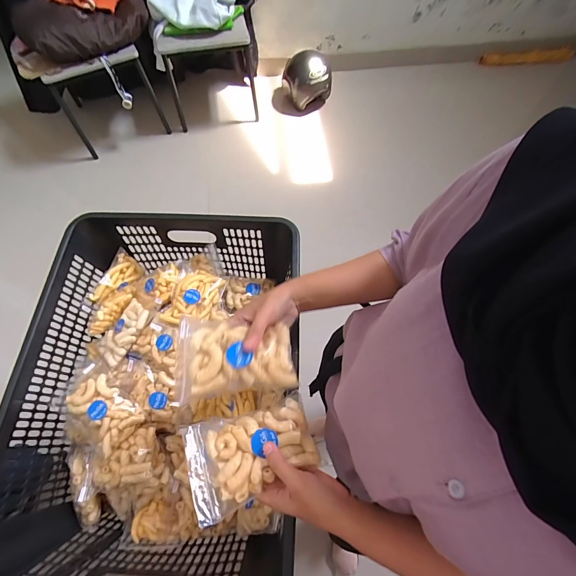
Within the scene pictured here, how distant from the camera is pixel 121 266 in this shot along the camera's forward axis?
0.668m

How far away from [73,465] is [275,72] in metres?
2.390

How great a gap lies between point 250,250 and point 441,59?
7.755 ft

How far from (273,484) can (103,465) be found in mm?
347

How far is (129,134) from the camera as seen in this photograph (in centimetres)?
200.4

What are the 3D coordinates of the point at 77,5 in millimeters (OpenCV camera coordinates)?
(-928, -1246, 1432)

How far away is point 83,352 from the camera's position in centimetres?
62.6

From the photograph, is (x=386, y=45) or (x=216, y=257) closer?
(x=216, y=257)

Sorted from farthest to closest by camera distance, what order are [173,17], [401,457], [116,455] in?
[173,17] → [116,455] → [401,457]

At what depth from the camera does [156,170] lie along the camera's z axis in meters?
2.054

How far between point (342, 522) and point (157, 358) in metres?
0.394

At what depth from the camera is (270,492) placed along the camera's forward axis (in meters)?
0.343

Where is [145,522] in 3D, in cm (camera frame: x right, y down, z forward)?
(-23.9, 39.5, 54.7)

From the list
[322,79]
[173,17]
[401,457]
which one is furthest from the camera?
[322,79]

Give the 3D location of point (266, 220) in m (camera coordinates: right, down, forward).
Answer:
(-0.040, -0.123, 0.596)

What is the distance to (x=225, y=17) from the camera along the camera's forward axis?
1.535m

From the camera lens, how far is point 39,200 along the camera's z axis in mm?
2023

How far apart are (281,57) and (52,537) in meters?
2.397

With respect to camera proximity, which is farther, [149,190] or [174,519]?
[149,190]

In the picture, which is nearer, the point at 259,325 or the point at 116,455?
the point at 259,325

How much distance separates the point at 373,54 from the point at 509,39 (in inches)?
33.08

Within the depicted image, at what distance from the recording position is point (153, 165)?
2.033 meters

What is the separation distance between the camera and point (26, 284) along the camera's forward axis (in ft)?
6.093
